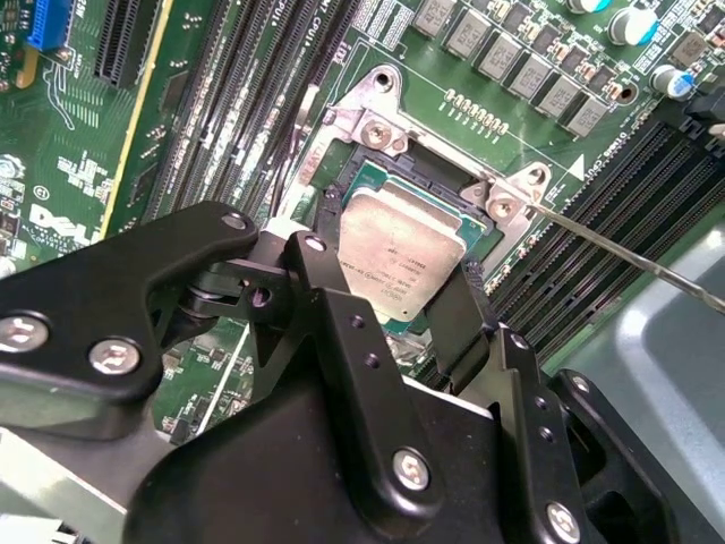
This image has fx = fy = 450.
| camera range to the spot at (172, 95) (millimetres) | 118 |
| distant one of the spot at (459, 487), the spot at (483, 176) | spot at (483, 176) |
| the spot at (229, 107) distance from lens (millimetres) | 131 |
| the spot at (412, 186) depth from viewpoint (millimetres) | 137 |
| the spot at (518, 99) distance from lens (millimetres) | 129 |
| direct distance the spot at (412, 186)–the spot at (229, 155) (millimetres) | 58 |
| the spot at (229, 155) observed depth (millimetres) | 139 |
